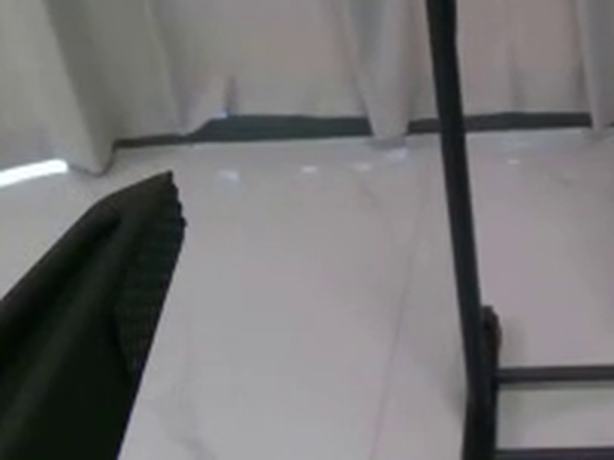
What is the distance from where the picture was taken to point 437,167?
1681 mm

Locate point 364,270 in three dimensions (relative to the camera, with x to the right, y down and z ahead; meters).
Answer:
(0.091, 0.059, 1.457)

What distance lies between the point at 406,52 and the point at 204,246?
20.24 inches

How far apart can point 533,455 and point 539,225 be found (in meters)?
0.516

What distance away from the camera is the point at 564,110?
1.760 metres

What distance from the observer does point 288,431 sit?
1.184m

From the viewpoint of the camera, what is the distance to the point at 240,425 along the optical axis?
1210 mm

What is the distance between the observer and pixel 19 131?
1.890 metres

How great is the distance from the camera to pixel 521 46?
68.49 inches

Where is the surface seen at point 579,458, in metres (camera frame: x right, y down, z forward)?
(0.299, 0.250, 1.046)

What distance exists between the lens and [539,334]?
4.152 feet

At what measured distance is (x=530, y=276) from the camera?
1386 mm

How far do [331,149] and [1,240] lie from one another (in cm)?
56.5

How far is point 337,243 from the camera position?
1535mm

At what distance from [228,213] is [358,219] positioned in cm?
22.3

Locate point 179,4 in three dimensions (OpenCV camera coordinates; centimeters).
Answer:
(-21.5, -40.2, 181.8)

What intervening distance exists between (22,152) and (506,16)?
914mm
